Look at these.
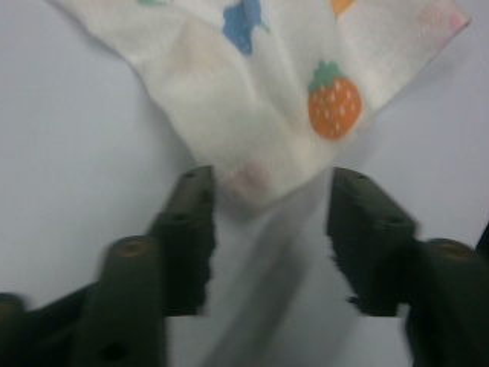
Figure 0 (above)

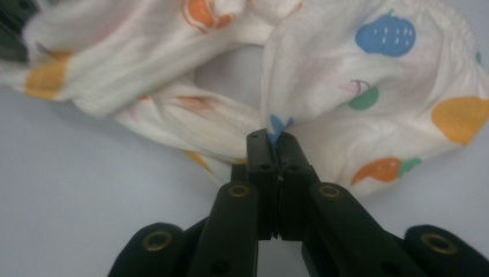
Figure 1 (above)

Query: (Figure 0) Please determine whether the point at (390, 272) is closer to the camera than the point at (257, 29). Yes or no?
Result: yes
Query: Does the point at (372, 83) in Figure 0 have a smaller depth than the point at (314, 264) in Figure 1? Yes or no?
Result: no
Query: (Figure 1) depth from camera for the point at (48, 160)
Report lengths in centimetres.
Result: 12.1 centimeters
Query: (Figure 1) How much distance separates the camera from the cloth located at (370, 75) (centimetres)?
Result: 11.3 centimeters
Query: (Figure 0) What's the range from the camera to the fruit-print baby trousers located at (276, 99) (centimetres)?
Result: 13.9 centimeters
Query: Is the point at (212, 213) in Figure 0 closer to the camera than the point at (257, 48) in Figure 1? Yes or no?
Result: yes
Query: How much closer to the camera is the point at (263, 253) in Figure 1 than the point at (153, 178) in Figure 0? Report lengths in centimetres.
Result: 2.3 centimeters
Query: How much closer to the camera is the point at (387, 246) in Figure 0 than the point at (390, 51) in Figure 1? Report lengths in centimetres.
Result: 5.2 centimeters
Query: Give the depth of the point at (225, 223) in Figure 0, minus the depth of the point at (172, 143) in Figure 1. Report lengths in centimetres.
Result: 2.8 centimeters
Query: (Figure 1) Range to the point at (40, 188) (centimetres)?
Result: 11.7 centimeters
